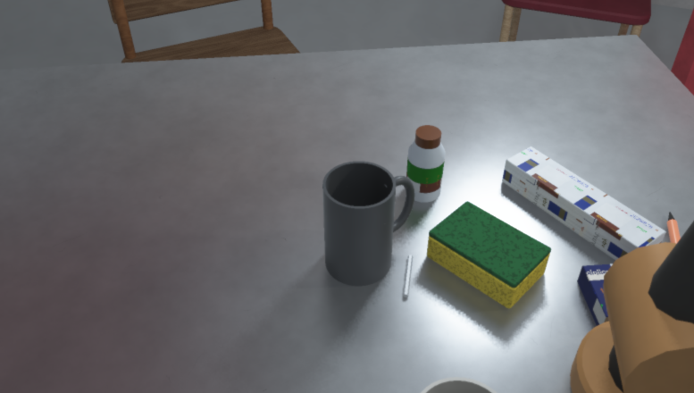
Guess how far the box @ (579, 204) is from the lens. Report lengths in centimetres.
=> It's about 74.7 centimeters away.
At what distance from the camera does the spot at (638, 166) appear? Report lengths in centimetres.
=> 85.6 centimeters.
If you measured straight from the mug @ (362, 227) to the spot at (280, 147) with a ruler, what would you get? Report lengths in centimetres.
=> About 28.0 centimeters, straight-line.
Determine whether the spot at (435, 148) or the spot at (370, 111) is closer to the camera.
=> The spot at (435, 148), by the look of it.
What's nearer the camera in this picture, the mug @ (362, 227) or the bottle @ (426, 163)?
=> Should be the mug.
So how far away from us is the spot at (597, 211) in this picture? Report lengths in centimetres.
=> 73.9 centimeters.
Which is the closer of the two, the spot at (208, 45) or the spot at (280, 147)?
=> the spot at (280, 147)
